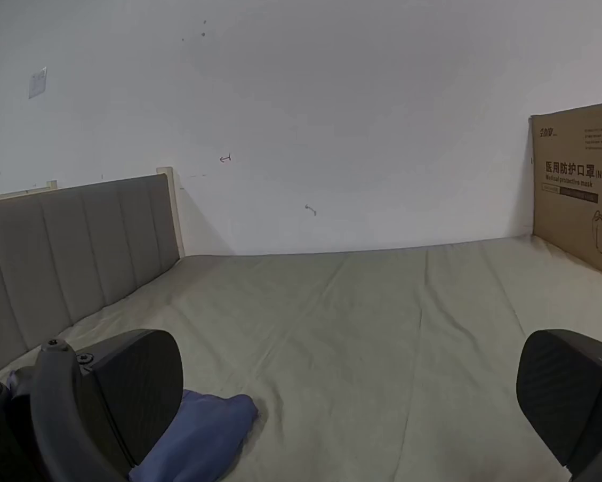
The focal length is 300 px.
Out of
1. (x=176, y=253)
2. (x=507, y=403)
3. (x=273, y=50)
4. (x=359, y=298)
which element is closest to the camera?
(x=507, y=403)

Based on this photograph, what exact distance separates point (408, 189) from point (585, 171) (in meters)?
0.65

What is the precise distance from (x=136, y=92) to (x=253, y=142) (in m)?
0.65

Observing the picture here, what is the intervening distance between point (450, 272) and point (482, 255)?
0.20 meters

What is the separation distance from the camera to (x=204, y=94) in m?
1.11

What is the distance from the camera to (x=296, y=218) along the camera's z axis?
119.0 cm

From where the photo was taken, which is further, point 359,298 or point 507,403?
point 359,298

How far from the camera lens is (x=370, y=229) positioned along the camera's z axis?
1.15 m

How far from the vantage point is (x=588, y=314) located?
450mm

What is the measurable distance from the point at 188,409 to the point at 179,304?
460 millimetres

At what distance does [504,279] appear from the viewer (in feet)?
2.34

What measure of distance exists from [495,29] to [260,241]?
1312 millimetres

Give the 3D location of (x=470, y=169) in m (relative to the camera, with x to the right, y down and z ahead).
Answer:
(0.650, -0.260, 1.012)

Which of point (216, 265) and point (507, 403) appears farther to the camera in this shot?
point (216, 265)

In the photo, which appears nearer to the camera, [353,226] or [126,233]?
[126,233]

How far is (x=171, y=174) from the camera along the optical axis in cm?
121.9

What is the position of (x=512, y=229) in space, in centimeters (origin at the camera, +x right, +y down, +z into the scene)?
(86.7, -1.7, 104.5)

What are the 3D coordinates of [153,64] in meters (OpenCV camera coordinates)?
(-0.703, -0.748, 1.111)

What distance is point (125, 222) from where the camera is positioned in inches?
36.66

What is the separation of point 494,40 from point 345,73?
25.13 inches

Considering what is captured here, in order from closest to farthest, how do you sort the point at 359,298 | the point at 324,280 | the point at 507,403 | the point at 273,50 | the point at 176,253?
the point at 507,403, the point at 359,298, the point at 324,280, the point at 273,50, the point at 176,253

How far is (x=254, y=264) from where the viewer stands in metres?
1.12

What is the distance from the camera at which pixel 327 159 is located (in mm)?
1103
